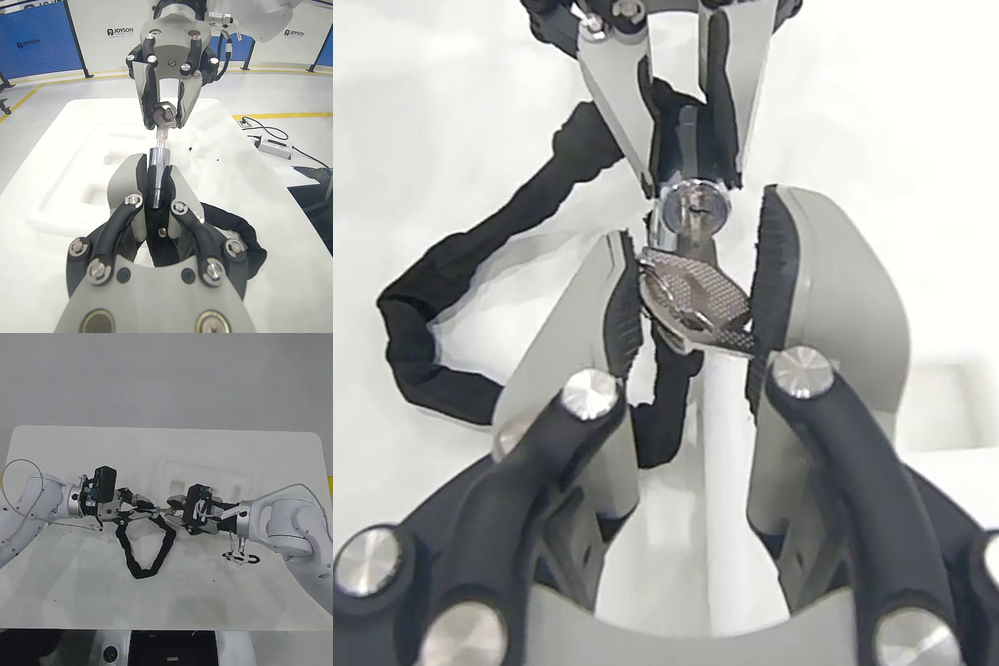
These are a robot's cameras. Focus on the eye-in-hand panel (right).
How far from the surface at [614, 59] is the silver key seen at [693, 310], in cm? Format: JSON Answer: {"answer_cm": 8.0}
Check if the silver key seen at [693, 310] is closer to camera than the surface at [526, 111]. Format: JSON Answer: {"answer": true}
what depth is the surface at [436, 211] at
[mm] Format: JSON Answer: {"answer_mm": 343}
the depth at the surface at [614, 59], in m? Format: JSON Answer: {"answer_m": 0.162}
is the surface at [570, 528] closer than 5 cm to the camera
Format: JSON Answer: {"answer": false}
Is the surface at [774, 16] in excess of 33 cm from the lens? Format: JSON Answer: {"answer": false}
